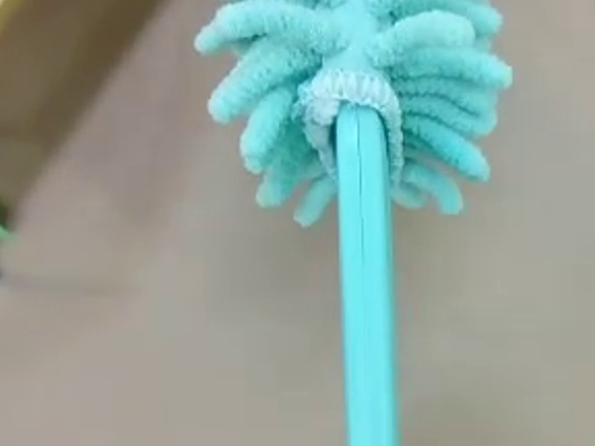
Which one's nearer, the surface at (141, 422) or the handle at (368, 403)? The handle at (368, 403)
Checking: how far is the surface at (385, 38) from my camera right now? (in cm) 13.4 cm
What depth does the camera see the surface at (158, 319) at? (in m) 0.474 m
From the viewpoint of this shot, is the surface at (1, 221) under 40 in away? Yes
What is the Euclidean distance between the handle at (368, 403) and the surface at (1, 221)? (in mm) 437 mm
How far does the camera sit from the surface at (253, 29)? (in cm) 13.4 cm
